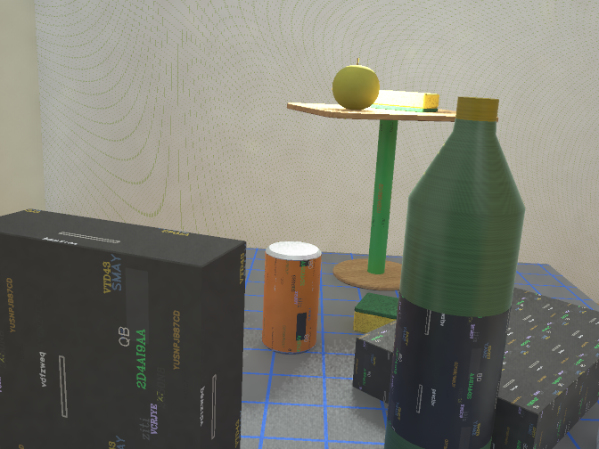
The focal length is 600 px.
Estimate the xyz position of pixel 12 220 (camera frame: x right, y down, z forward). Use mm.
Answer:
(-190, -3, 400)

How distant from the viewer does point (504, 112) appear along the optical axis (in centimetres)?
271.1

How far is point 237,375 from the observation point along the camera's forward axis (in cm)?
39.6

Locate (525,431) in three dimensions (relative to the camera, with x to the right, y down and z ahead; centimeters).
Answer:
(19.2, 17.6, 50.4)

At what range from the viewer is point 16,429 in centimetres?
40.4

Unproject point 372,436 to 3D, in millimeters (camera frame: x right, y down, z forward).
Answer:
(67, 196, 551)

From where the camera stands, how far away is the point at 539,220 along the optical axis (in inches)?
109.31

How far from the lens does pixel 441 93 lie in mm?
2766

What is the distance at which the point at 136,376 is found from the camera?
1.180ft

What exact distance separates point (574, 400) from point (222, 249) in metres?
0.400

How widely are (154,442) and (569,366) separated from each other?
41.3cm

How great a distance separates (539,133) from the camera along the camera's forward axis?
105.96 inches

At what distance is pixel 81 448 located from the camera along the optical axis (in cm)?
38.8

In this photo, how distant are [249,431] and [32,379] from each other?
223 mm

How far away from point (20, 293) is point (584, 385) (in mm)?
508

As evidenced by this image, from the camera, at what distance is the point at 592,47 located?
8.391ft
